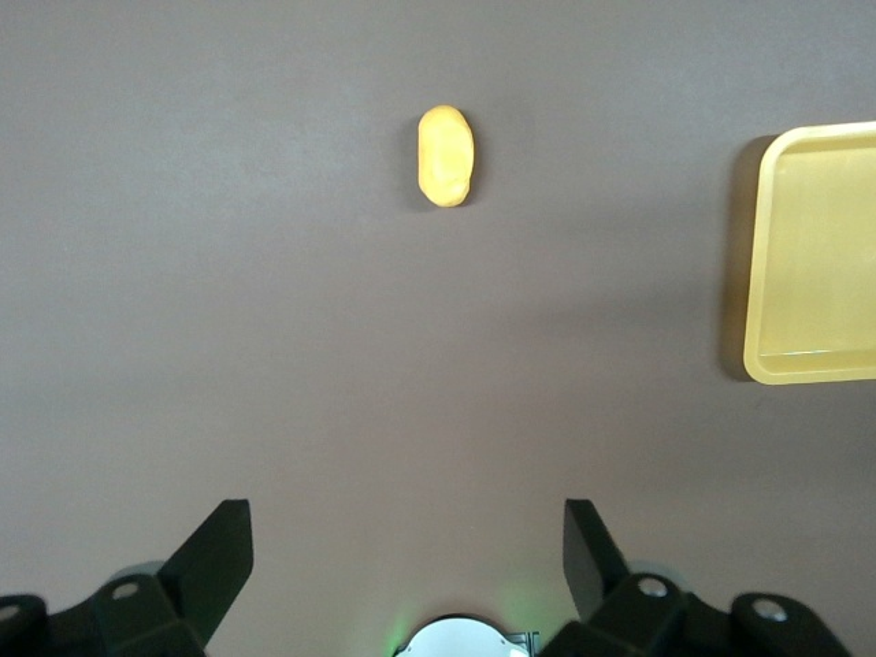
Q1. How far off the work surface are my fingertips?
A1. approx. 42.1 centimetres

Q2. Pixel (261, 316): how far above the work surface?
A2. approx. 0.0 centimetres

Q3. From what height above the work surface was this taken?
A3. approx. 56.2 centimetres

